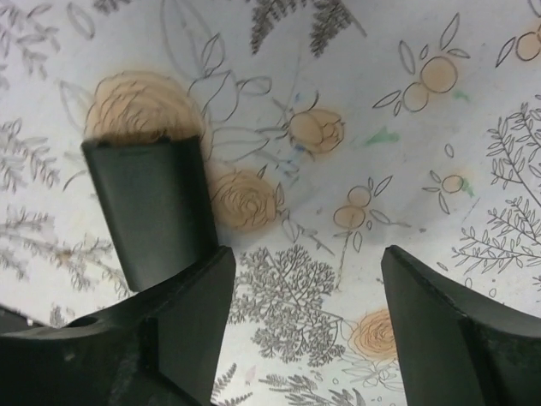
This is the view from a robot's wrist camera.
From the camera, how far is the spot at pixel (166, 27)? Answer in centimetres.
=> 11.3
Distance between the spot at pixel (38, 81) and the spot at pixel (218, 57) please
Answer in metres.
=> 0.057
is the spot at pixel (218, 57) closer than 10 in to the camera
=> Yes
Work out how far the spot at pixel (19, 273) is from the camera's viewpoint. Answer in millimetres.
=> 166
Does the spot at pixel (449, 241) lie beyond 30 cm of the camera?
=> No
